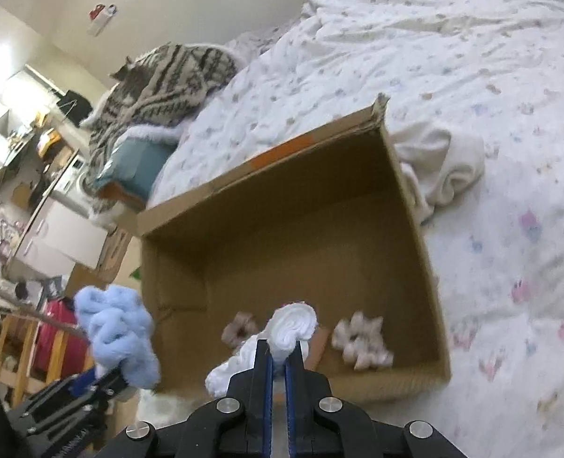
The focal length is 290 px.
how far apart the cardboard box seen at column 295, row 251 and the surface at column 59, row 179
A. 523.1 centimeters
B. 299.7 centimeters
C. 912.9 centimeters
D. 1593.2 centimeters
B. 299.7 centimeters
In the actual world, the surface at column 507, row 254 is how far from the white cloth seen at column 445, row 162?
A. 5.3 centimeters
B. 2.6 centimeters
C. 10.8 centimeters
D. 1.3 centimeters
C. 10.8 centimeters
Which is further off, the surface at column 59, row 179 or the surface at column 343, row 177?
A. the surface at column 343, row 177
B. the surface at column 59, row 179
B. the surface at column 59, row 179
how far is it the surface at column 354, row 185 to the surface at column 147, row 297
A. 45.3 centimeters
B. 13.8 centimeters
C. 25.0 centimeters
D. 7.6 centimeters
C. 25.0 centimeters
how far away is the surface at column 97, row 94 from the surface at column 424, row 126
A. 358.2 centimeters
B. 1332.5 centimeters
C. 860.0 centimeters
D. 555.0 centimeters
A. 358.2 centimeters
